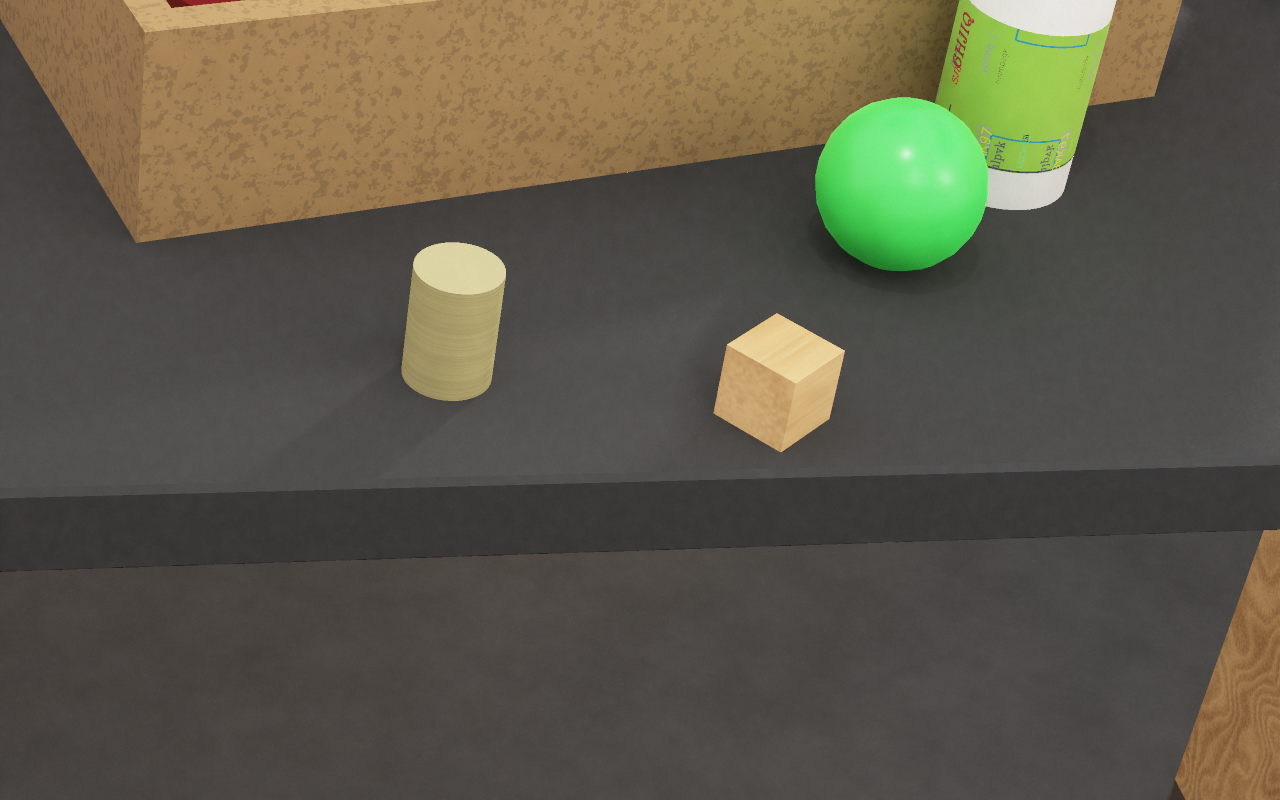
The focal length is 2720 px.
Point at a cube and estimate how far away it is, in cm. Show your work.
Location: (778, 382)
Opposite edges: (749, 433), (806, 330)
Apparent size = sqrt((806 - 749)^2 + (433 - 330)^2) = 118 px
Actual size ≈ 3.6 cm
Depth = focal length * actual size / apparent size = 2720 * 3.6 / 118 = 83.0 cm
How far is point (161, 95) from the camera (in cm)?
82.5
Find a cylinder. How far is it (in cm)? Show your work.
Location: (453, 321)
Opposite edges: (444, 400), (462, 243)
Apparent size = sqrt((462 - 444)^2 + (400 - 243)^2) = 158 px
Actual size ≈ 4.7 cm
Depth = focal length * actual size / apparent size = 2720 * 4.7 / 158 = 80.9 cm
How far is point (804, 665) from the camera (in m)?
1.899
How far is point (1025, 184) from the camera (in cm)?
94.1
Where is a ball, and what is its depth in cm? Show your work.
Location: (902, 184)
Opposite edges: (815, 184), (988, 184)
Apparent size = 988 - 815 = 173 px
Actual size ≈ 5.6 cm
Depth = focal length * actual size / apparent size = 2720 * 5.6 / 173 = 88.0 cm
